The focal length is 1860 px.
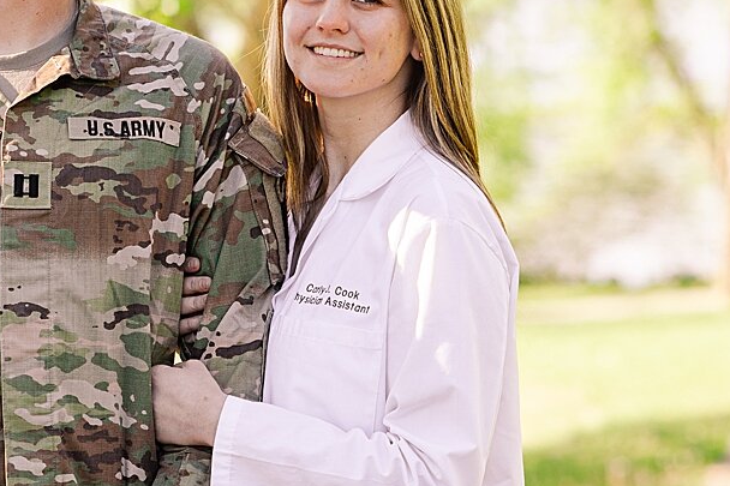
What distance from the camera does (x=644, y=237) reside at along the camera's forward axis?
34.9 m

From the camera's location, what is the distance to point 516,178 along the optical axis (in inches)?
1008

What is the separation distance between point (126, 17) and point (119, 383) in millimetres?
591

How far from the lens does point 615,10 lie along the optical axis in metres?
26.8

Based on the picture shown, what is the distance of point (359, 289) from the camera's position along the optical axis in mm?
2867

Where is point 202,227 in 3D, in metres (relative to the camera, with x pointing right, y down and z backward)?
(-0.25, -0.02, -2.90)

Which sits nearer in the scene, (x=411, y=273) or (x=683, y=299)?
(x=411, y=273)

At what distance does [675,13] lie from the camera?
100 feet

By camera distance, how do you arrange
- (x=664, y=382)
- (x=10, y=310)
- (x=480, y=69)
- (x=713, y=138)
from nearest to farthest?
(x=10, y=310)
(x=664, y=382)
(x=480, y=69)
(x=713, y=138)

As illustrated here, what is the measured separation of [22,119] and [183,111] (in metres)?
0.25

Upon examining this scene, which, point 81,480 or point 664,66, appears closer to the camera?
point 81,480

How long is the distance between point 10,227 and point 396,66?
69 cm

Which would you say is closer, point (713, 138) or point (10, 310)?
point (10, 310)

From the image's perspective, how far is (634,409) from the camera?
14.3 meters

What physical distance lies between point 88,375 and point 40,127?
1.25 ft

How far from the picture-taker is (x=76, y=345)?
9.14ft

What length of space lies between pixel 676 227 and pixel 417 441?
3334 centimetres

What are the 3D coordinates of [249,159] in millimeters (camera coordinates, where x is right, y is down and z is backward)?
(-181, -132, -2918)

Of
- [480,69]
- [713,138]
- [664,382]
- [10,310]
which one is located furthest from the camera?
[713,138]

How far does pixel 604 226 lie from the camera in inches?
1351

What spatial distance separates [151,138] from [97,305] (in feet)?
0.88

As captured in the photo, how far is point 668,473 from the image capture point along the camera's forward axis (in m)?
11.1

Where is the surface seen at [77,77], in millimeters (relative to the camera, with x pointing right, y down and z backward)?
(-437, -252, -2806)
